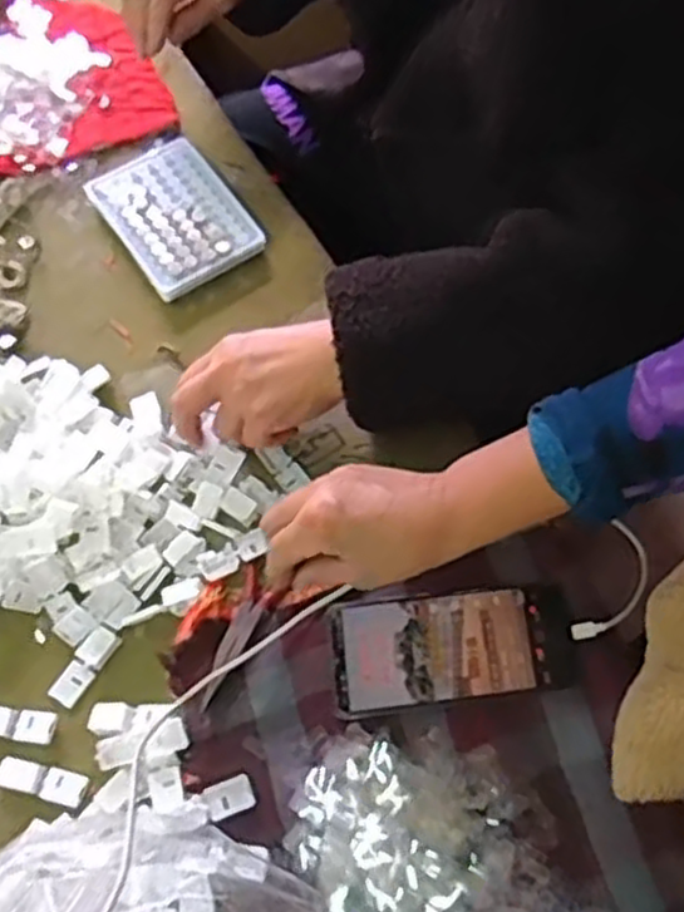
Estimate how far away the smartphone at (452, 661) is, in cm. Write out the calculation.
Opposite edges: (335, 664), (570, 630)
True size across the line of sight ≈ 15.7 cm
Size in the image = √((570 - 335)² + (664 - 630)²) = 237 px
Focal length ≈ 900 px
Depth = focal length × true size / size in the image = 900 × 15.7 / 237 = 59.6 cm
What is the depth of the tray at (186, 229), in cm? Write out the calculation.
Opposite edges: (133, 158), (218, 277)
True size across the line of sight ≈ 12.0 cm
Size in the image = √((218 - 133)² + (277 - 158)²) = 146 px
Depth = focal length × true size / size in the image = 900 × 12.0 / 146 = 74.0 cm
